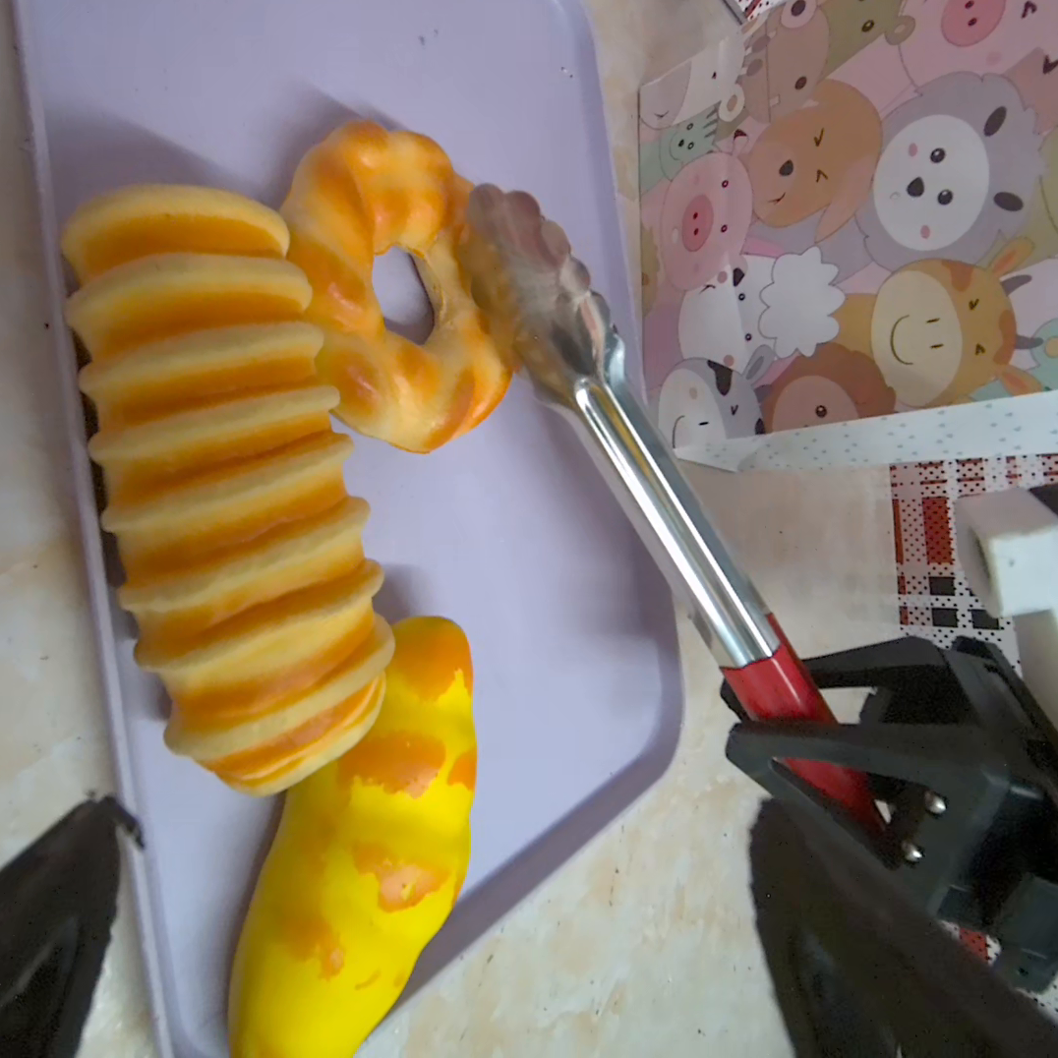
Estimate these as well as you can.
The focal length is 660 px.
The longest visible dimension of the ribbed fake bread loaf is 14 cm.
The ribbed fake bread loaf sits 16 cm from the camera.
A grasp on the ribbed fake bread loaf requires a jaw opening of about 6 cm.
